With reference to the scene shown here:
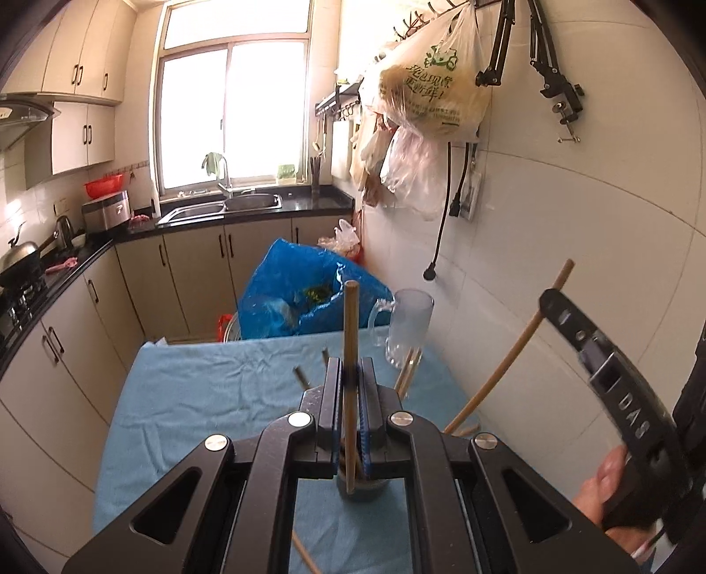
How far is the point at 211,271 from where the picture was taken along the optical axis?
1390 mm

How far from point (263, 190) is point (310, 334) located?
142.6 cm

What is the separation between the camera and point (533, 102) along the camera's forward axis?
1.014 ft

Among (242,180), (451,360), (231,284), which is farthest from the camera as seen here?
(242,180)

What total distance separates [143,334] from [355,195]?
165.3 cm

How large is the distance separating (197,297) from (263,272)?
0.95 metres

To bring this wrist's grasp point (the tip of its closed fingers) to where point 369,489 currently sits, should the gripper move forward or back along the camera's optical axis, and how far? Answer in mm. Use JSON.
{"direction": "forward", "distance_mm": 134}

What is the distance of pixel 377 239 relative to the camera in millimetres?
1158

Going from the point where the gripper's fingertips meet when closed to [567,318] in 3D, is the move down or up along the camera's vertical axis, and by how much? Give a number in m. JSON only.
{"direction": "up", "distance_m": 0.022}

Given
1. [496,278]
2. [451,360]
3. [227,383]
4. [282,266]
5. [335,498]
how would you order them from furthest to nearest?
[282,266] → [451,360] → [496,278] → [227,383] → [335,498]

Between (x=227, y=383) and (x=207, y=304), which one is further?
(x=207, y=304)

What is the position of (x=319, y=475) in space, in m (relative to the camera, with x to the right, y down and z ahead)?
(-0.009, 0.053, 0.067)

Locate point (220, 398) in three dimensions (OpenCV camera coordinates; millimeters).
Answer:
(-245, 195, 445)

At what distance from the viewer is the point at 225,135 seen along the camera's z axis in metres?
1.55

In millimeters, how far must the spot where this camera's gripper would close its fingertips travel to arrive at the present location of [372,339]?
491

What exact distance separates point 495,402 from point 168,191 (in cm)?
227.5

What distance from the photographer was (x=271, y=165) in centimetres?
176.3

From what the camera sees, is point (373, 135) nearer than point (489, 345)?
No

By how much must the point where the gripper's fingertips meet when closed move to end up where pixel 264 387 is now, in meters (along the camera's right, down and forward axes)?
(-0.166, 0.143, 0.353)

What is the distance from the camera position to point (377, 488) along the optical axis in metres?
0.28

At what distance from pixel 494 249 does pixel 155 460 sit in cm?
76.4

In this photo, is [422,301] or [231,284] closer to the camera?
[422,301]

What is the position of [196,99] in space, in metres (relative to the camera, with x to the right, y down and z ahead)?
(-1.104, -1.405, 1.328)

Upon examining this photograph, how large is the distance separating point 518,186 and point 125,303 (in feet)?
6.23

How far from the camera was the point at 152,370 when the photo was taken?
469 mm

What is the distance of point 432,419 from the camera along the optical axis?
1.440 ft

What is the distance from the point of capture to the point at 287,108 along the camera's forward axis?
1.56 metres
